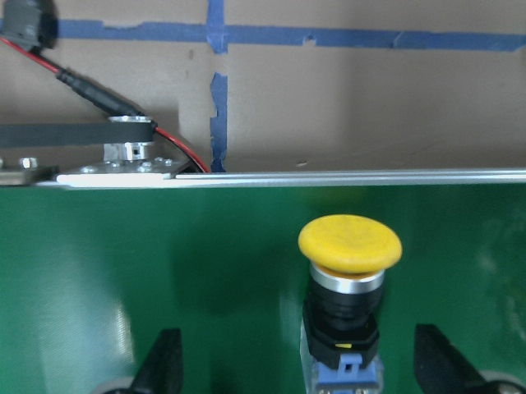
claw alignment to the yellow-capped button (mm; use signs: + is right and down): [19, -41]
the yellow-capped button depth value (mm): 148
